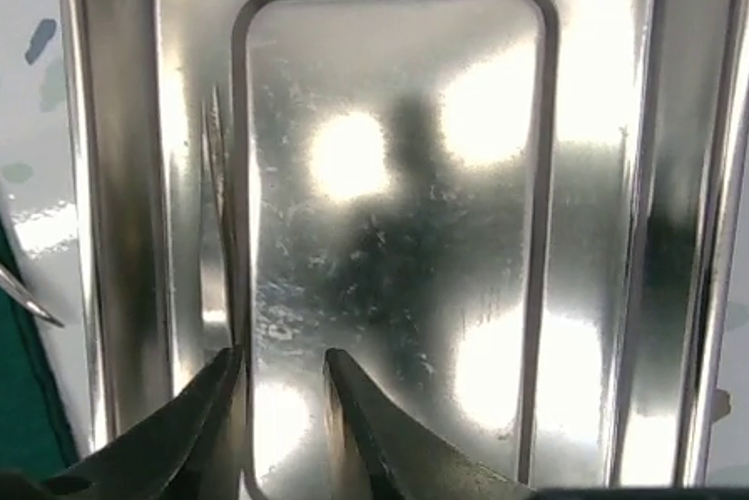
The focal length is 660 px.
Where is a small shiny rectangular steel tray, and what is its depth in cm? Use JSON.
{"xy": [482, 81], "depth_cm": 18.9}
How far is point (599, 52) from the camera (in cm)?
18.2
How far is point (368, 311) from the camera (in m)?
0.209
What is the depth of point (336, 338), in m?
0.213
